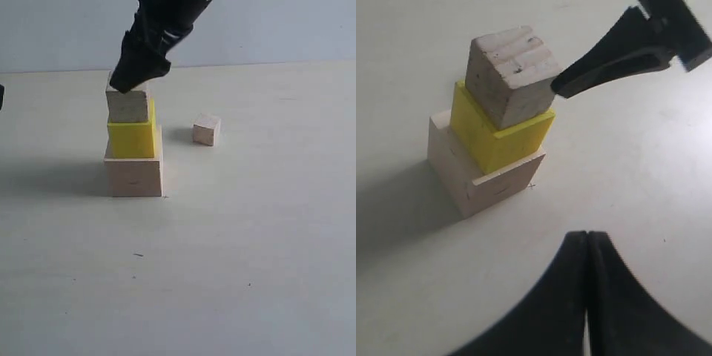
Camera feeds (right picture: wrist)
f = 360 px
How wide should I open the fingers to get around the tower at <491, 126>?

8.6 cm.

